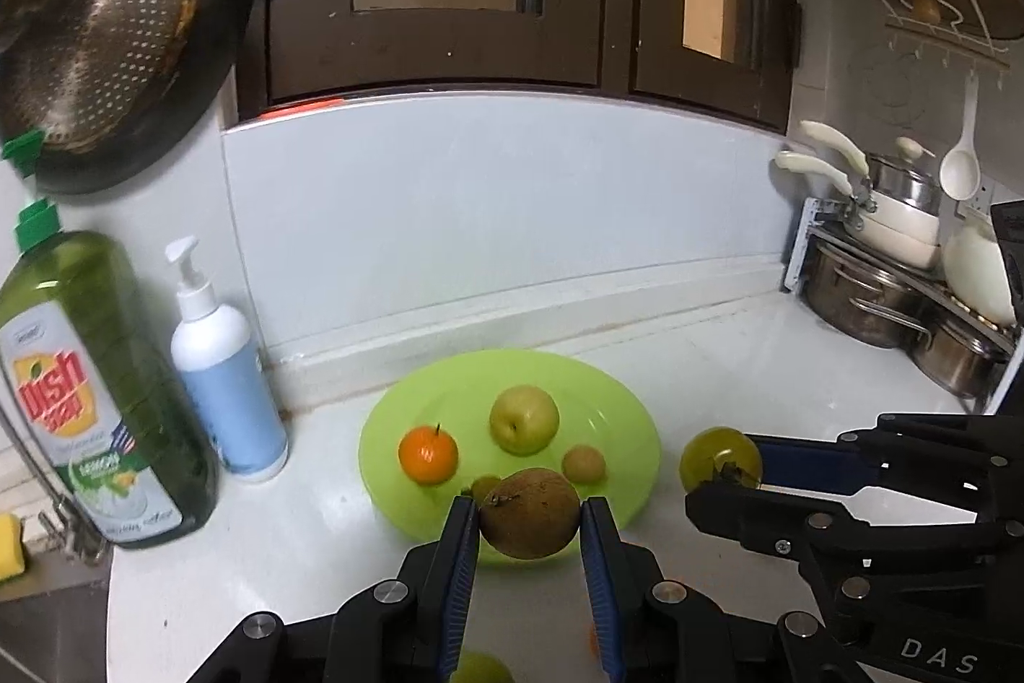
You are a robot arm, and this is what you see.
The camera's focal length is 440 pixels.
Q: Tell me how far it is between the small brown fruit at (x=527, y=517) and the dish rack at (x=820, y=220). A rough figure will do. Answer in a sentence.
A: The actual distance between the small brown fruit at (x=527, y=517) and the dish rack at (x=820, y=220) is close to 27 in.
Q: Can I get the width of the small brown fruit at (x=527, y=517)? A rough figure will do. Answer in a sentence.
A: The small brown fruit at (x=527, y=517) is roughly 1 in across.
Q: What is the distance between the camera and the small brown fruit at (x=527, y=517)? A rough figure will do. Answer in a sentence.
A: The depth of the small brown fruit at (x=527, y=517) is 4 in.
